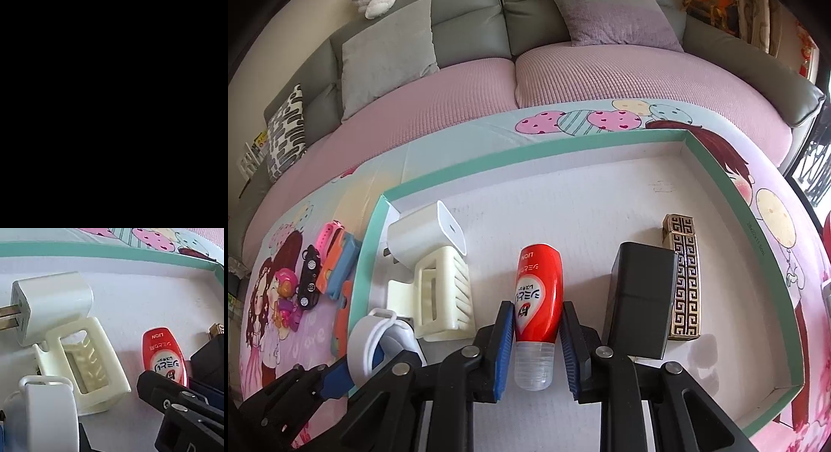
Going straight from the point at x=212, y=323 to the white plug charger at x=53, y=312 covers 186mm.
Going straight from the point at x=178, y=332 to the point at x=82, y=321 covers 107mm.
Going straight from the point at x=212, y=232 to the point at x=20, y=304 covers 546mm.
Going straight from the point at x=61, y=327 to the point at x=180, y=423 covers 89mm.
